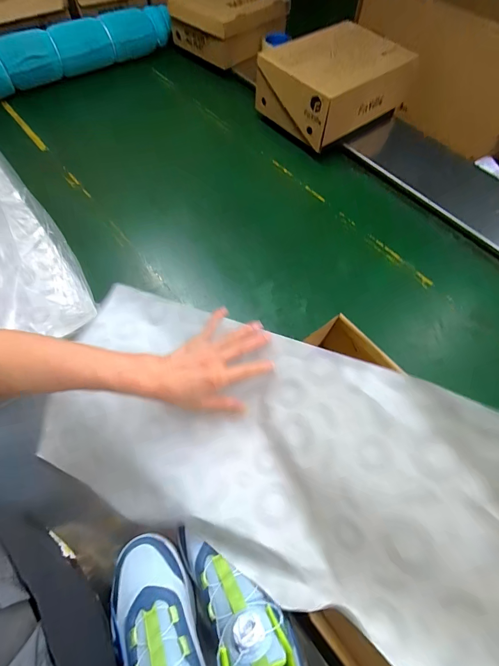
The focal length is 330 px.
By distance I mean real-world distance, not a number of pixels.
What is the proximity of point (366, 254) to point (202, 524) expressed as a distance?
651mm

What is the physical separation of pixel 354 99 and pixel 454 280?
52.5 cm

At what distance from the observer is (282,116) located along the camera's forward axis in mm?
907

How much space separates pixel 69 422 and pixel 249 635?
33.3 centimetres

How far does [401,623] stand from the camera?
29.8 cm

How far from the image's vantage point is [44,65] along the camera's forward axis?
0.959 metres

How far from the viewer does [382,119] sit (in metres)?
0.973

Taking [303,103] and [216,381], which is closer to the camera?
[216,381]

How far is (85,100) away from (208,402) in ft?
3.668

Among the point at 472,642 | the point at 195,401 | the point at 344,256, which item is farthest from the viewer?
the point at 344,256

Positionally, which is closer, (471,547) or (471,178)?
(471,547)

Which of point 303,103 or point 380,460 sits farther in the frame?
point 303,103

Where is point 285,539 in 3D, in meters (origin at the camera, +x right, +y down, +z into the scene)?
(0.041, 0.231, 0.366)

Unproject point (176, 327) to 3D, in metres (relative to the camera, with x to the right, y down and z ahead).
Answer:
(-0.106, -0.008, 0.473)

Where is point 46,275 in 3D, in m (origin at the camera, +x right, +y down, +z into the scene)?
(-0.370, -0.104, 0.596)

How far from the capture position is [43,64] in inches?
37.49

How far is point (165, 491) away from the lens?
399mm

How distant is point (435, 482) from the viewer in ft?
0.980

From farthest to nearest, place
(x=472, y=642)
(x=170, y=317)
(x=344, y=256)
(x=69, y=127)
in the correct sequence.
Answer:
(x=69, y=127) → (x=344, y=256) → (x=170, y=317) → (x=472, y=642)

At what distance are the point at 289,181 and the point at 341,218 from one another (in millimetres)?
303

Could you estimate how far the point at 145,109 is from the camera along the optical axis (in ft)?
3.309

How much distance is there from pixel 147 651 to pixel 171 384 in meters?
0.269

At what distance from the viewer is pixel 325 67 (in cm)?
81.6
